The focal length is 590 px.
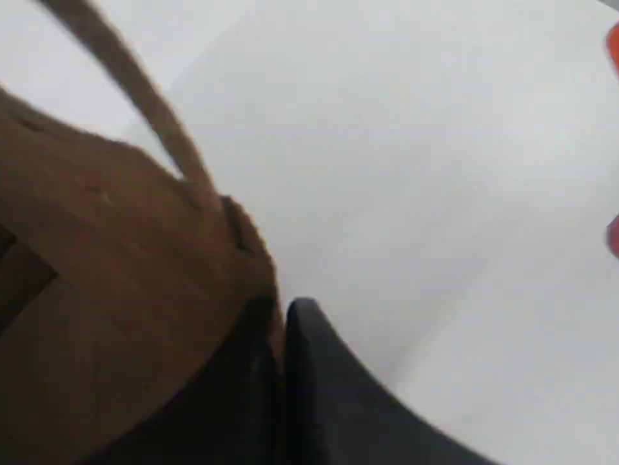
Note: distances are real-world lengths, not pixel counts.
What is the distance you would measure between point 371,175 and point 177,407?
0.336 metres

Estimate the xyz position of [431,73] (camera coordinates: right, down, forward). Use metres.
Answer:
(0.086, -0.113, 0.415)

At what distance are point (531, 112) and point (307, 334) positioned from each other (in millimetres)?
341

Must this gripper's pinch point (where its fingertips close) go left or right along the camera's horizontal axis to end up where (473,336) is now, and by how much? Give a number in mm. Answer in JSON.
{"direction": "right", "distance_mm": 102}

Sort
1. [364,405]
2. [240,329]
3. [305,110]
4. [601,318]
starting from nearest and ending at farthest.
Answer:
1. [364,405]
2. [240,329]
3. [601,318]
4. [305,110]

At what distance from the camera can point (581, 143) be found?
1.242 feet

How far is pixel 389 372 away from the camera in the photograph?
1.176ft

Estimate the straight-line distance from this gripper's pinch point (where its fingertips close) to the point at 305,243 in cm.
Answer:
27.4

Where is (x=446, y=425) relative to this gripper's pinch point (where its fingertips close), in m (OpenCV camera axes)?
(0.082, 0.085, 0.220)

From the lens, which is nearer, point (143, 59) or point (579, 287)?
point (579, 287)

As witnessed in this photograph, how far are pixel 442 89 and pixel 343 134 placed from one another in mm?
74

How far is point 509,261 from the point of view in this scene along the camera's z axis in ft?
1.195

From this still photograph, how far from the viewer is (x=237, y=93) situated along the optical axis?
443 mm

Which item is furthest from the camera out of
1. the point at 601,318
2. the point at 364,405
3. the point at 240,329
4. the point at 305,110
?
the point at 305,110

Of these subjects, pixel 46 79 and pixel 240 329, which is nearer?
pixel 240 329

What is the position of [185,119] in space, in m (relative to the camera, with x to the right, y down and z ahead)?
(-0.096, -0.088, 0.447)

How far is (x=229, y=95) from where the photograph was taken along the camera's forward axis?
1.459ft

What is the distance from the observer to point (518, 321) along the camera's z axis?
352 millimetres

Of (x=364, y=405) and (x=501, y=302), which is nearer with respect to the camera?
(x=364, y=405)

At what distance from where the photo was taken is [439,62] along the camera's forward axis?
0.417 meters

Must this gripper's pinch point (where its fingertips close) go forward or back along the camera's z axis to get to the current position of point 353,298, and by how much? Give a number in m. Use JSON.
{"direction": "forward", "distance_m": 0.255}

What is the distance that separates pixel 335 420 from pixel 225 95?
40.0cm

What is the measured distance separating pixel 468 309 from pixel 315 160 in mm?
142

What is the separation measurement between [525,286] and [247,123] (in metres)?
0.221

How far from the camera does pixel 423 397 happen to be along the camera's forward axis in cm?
35.0

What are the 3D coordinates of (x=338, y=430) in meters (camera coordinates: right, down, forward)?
(0.003, 0.023, 0.070)

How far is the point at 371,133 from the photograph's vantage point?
0.410m
